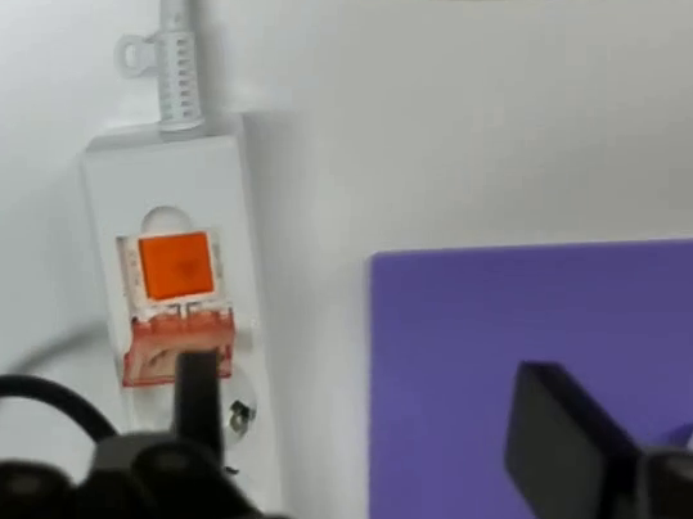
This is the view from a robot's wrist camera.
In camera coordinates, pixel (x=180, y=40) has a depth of 27.9 cm.
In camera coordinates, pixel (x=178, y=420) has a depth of 13.5 cm.
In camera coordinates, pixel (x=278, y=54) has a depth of 30.5 cm.
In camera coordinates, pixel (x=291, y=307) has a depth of 33.1 cm.
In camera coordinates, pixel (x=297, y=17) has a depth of 30.2 cm.
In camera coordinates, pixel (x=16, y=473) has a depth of 11.0 cm.
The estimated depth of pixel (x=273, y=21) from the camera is 30.2 cm.
